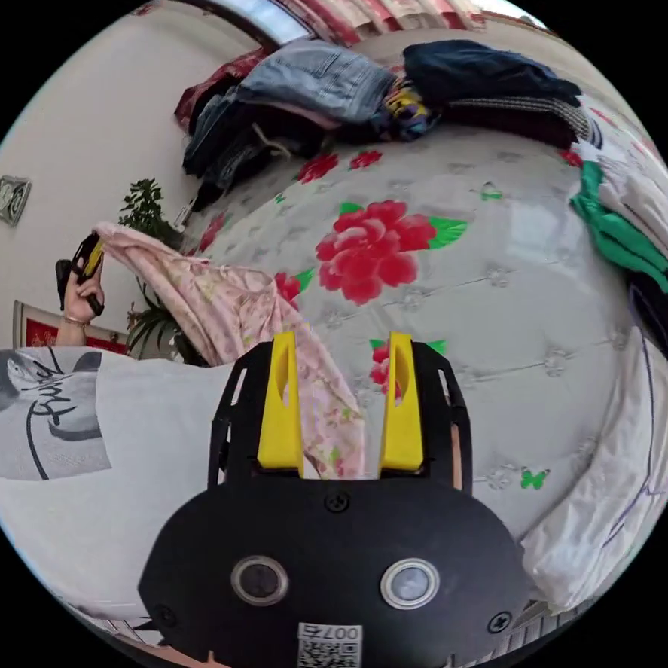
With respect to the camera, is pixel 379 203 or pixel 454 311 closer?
pixel 454 311

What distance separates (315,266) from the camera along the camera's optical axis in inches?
16.34

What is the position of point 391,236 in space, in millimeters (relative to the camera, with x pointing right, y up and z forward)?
(104, 174, 348)

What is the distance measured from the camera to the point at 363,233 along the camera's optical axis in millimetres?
383

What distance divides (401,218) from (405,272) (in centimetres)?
12.2

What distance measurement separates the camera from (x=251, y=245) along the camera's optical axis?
58.2cm

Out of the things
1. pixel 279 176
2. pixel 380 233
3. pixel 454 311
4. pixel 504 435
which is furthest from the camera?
pixel 279 176

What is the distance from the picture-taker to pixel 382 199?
384mm

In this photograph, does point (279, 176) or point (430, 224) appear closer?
point (430, 224)

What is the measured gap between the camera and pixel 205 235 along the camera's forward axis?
0.89 m

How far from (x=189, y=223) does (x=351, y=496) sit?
1852 mm

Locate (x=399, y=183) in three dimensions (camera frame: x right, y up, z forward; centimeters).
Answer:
(14.2, 32.2, 37.7)

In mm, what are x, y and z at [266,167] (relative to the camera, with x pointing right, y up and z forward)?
(-307, 776, 783)

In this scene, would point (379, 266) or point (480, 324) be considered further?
point (379, 266)

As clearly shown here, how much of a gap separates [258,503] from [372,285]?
13.10 inches

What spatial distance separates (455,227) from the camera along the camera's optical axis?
29.1 centimetres

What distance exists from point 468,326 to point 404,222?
0.22 metres

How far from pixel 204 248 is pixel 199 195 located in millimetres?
606

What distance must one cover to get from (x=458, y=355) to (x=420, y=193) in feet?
1.03

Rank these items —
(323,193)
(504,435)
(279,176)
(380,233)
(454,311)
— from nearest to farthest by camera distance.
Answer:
(504,435), (454,311), (380,233), (323,193), (279,176)

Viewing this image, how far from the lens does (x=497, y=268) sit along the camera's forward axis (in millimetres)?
244

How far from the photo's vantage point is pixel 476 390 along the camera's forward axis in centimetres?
22.4

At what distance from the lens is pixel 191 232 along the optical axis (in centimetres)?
109.8
